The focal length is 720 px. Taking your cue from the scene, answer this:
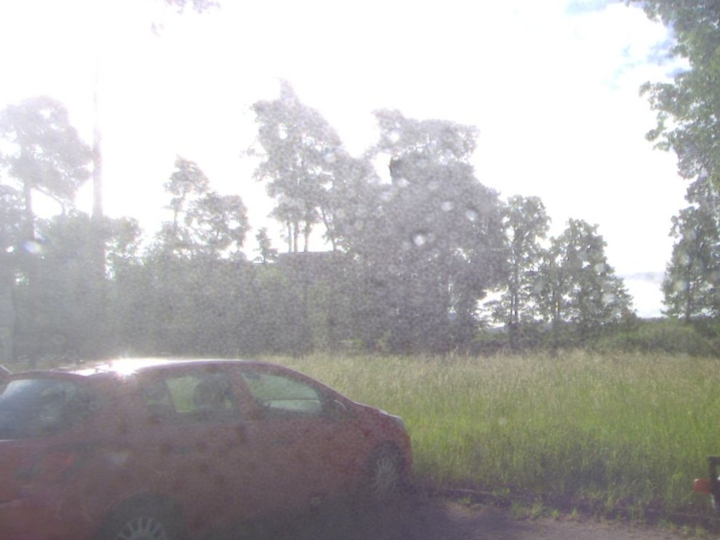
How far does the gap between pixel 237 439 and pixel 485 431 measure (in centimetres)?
347

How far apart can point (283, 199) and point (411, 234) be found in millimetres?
15019

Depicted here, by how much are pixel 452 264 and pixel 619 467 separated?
56915mm

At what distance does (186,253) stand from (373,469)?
246ft

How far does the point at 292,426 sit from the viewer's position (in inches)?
232

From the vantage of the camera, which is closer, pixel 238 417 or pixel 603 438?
pixel 238 417

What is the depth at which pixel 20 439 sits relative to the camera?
15.9ft

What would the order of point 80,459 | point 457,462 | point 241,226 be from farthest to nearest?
point 241,226 > point 457,462 > point 80,459

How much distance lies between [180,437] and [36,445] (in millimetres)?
838

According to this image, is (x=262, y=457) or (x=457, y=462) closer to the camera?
(x=262, y=457)

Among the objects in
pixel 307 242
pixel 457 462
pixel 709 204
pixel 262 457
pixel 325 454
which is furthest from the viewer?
pixel 307 242

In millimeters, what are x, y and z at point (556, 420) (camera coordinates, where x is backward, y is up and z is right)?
(-7657, -1602, 2173)

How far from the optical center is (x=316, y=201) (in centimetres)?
5154

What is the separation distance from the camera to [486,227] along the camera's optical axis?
57.0 m

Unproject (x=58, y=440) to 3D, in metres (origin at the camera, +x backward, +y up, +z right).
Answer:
(-4.70, -1.03, -1.83)

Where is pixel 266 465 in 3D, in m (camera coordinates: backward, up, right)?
(-5.59, -1.45, -0.71)

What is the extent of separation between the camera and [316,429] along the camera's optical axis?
238 inches

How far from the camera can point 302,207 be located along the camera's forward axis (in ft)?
169

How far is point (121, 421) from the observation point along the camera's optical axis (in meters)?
4.93

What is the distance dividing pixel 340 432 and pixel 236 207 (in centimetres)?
7360

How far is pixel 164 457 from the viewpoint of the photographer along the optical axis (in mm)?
5005

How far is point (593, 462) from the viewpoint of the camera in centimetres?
666
